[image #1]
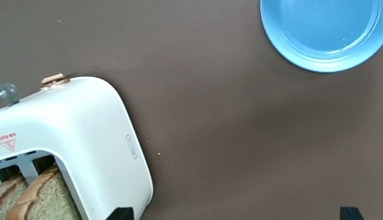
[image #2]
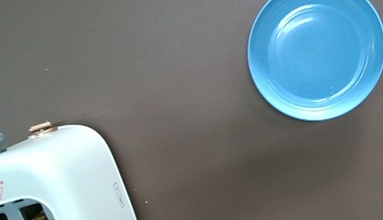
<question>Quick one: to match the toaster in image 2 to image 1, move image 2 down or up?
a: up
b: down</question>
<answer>a</answer>
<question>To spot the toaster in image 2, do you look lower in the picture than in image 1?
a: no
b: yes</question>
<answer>b</answer>
